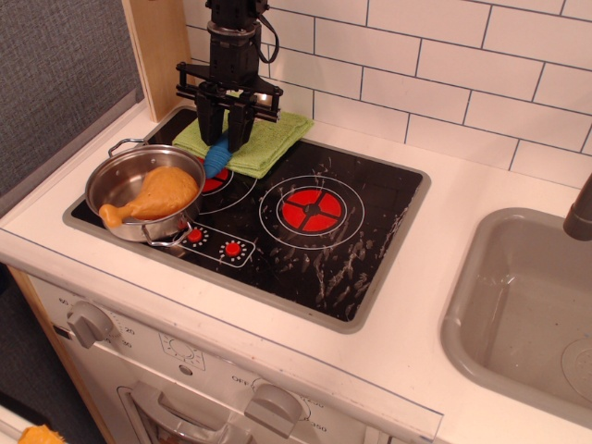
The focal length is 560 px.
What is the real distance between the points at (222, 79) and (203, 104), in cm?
3.1
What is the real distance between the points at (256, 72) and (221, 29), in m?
0.06
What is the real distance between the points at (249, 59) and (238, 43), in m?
0.03
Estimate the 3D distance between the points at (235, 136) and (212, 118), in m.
0.03
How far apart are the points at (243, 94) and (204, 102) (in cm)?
3.6
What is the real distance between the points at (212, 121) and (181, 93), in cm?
3.8
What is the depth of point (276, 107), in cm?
49.3
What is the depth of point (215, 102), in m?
0.51
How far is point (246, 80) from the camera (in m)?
0.49
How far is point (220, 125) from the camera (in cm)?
53.6
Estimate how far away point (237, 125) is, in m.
0.50
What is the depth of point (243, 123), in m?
0.50
